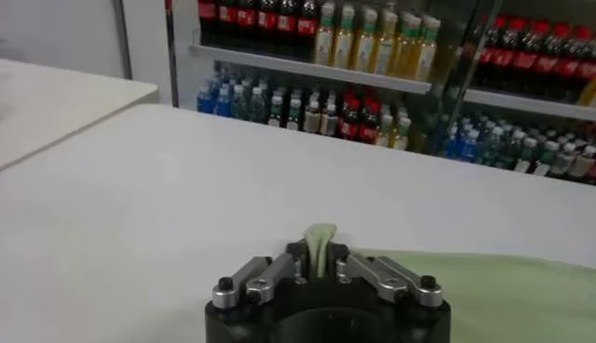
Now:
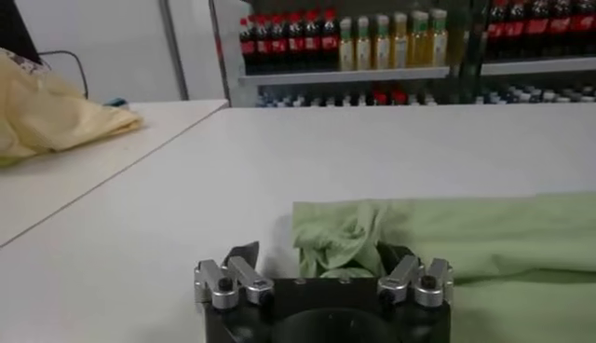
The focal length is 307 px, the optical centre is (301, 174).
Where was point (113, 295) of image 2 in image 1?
out of view
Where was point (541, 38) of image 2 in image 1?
[526, 74]
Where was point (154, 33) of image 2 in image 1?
out of view
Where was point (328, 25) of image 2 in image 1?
[307, 6]
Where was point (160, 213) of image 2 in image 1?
out of view
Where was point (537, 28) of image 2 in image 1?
[525, 62]
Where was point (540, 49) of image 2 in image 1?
[522, 85]
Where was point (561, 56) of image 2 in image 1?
[539, 96]
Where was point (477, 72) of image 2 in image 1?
[459, 96]
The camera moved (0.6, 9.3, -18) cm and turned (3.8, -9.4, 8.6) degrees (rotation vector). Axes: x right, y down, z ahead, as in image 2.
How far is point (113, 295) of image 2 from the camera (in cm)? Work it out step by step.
Same point in image 1: out of view, so can't triangulate
Depth by eye ≈ 20.6 cm
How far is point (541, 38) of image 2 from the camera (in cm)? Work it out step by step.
Same point in image 1: (526, 74)
Lens distortion: small
Corrected for the turn = (526, 74) rotated by (-3.8, 9.4, -8.6) degrees = (588, 43)
Shift in x = 588 - 541 = 47 px
Pixels from centre = 588 - 301 = 287 px
Depth = (focal length · move right - pixels from centre · move ahead) / shift = (307 · 0.6 - 287 · (-18)) / 47 = (184.2 - (-5166)) / 47 = 5350.2 / 47 = 113.8 cm
